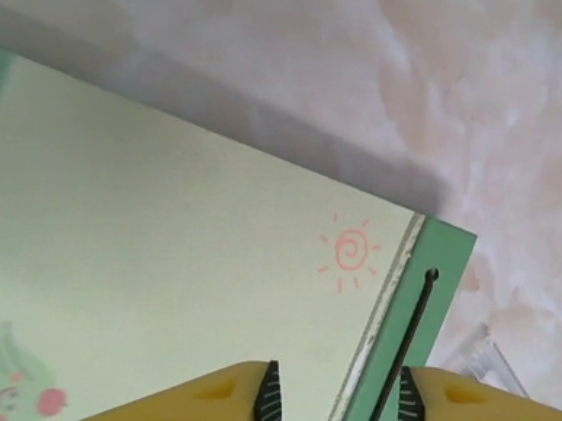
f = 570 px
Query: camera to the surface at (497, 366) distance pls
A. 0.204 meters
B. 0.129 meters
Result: A.
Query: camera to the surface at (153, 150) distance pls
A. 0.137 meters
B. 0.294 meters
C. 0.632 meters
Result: A.
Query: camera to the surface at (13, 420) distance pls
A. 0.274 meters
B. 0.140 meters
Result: B.
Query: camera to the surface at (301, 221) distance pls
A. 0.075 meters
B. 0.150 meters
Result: B.
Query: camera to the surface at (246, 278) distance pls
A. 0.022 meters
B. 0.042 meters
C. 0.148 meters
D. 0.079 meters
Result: C.
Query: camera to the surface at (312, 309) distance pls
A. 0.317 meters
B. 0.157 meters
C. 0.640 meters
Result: B.
